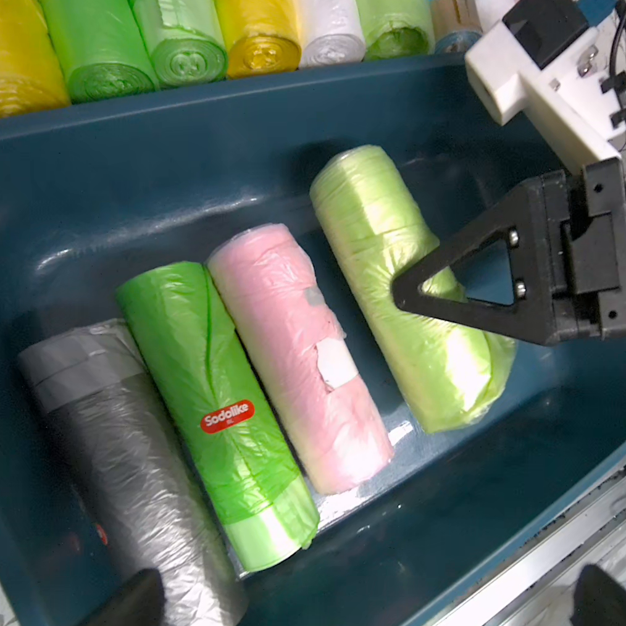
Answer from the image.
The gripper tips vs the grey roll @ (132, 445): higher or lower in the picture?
lower
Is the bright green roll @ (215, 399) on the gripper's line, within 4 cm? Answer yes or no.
no
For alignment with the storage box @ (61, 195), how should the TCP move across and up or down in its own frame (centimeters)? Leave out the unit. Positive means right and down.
(-14, -6)
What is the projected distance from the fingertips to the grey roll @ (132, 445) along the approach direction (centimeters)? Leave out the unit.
8
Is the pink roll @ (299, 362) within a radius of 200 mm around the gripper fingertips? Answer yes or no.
yes
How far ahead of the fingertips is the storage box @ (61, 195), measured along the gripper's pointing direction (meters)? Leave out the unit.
0.14
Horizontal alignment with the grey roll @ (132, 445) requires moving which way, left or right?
left
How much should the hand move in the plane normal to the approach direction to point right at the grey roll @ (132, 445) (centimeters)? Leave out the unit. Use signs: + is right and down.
(-10, 3)
